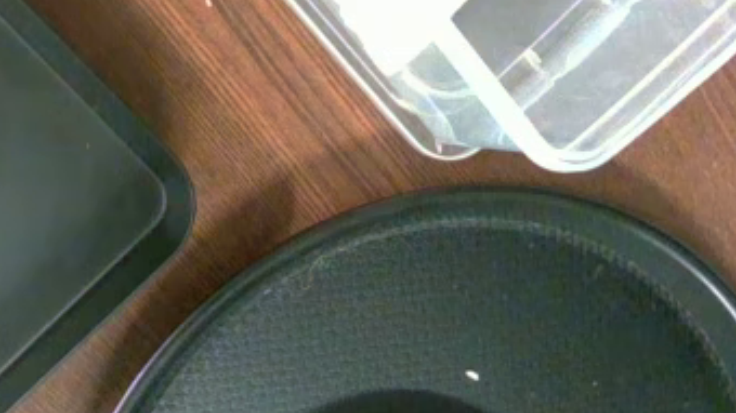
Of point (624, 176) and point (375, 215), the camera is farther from point (624, 176).
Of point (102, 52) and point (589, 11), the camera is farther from point (589, 11).
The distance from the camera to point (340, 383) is 30.8 cm.
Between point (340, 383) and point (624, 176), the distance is 16.8 cm.
